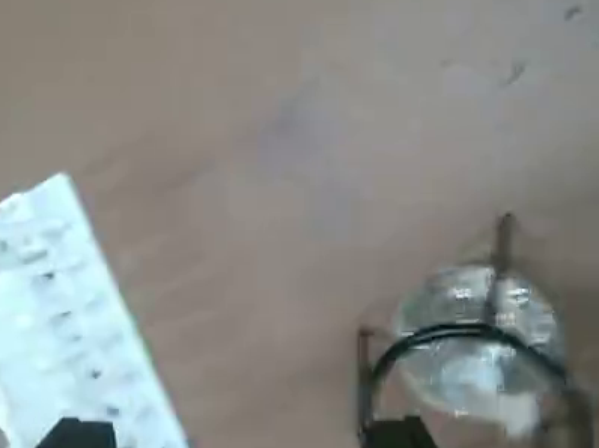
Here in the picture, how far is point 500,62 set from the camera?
0.995 ft

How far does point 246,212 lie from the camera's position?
0.357m

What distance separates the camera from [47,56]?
38.9 cm

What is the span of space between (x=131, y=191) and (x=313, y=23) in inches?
6.21

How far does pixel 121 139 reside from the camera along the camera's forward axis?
379mm

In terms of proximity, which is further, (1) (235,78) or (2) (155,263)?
(2) (155,263)

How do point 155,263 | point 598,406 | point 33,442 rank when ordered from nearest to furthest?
point 598,406 → point 33,442 → point 155,263

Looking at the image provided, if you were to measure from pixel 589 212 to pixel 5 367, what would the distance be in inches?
13.25

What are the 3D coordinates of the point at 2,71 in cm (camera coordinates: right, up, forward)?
(-20.8, 10.7, 40.2)

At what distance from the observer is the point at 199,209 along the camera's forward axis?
1.204 ft

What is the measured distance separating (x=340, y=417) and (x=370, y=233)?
0.379ft

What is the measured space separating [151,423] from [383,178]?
0.229 m

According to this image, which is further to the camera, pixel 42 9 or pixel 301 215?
pixel 42 9

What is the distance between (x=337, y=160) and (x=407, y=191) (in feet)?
0.142

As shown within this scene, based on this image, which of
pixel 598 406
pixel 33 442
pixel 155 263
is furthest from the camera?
pixel 155 263

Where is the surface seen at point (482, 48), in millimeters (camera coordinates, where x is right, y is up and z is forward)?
(94, 90, 305)

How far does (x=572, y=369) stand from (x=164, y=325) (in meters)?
0.247

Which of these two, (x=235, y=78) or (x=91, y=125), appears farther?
(x=91, y=125)

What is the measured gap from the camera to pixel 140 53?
0.367m

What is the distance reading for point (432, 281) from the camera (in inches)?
12.87

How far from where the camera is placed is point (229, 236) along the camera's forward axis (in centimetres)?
36.3

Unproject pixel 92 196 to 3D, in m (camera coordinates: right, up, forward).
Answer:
(-0.141, 0.019, 0.391)

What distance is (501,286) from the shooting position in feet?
1.013
